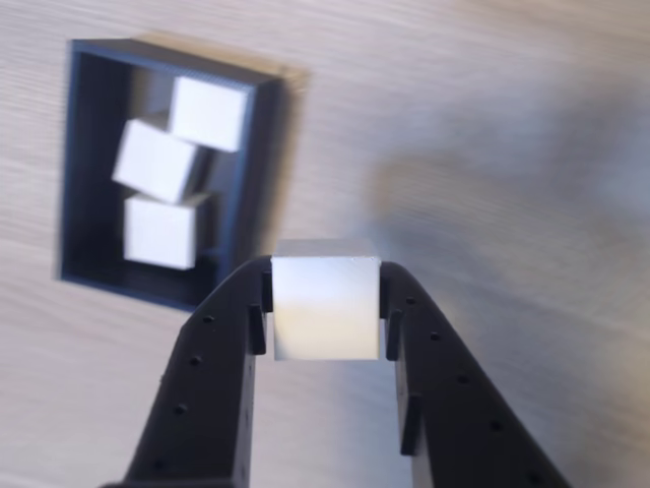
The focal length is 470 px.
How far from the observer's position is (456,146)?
185mm

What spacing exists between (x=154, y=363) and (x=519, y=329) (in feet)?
0.610

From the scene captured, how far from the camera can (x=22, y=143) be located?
205 mm

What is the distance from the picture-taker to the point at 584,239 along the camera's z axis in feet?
0.635

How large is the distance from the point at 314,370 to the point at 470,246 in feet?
0.327

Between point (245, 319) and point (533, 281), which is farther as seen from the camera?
point (533, 281)

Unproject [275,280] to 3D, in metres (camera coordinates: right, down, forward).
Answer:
(-0.010, 0.013, 0.120)

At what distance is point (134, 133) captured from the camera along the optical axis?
0.171 metres

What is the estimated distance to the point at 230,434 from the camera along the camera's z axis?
71 mm

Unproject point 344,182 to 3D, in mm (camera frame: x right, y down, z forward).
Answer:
(13, -21, 199)

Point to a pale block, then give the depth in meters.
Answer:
[325,308], 0.121 meters

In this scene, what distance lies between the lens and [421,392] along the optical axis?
0.264ft

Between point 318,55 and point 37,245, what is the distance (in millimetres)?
175

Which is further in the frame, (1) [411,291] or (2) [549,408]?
(2) [549,408]

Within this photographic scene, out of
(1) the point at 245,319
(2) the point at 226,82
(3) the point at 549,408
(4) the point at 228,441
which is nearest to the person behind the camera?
(4) the point at 228,441

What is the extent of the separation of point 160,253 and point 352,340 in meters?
0.099

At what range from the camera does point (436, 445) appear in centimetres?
6.8

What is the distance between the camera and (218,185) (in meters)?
0.197
